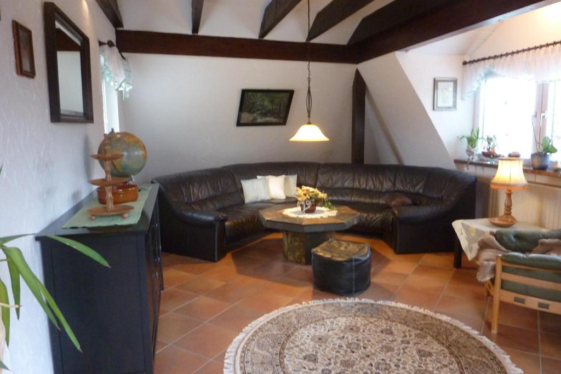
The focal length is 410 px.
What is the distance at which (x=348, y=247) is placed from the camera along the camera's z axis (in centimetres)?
392

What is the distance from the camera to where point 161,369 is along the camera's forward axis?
265 cm

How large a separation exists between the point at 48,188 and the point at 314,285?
2437mm

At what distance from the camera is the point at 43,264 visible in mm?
2154

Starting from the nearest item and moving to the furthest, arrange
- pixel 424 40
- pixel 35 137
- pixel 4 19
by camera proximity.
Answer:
pixel 4 19, pixel 35 137, pixel 424 40

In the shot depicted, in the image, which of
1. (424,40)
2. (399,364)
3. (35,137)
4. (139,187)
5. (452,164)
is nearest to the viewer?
(35,137)

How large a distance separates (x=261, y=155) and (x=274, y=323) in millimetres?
3683

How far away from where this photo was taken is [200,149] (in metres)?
6.04

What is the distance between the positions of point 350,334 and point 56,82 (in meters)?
2.54

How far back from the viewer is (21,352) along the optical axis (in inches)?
70.8

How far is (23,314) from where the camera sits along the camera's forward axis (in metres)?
1.86

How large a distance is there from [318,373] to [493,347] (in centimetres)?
125

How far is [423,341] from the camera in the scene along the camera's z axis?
2.90 metres

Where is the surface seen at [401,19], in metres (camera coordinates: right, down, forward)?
(1.34, -1.85, 4.59)

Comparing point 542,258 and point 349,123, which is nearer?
point 542,258

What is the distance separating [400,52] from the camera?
16.8 ft

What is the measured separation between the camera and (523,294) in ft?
9.62

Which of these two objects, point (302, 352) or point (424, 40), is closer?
point (302, 352)

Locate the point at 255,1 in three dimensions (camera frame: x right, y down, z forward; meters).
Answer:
(-0.29, -2.19, 4.88)

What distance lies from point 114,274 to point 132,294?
15 cm

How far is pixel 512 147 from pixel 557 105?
760mm

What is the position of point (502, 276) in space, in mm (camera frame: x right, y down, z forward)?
(1612, 650, 3012)

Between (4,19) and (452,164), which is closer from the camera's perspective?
(4,19)
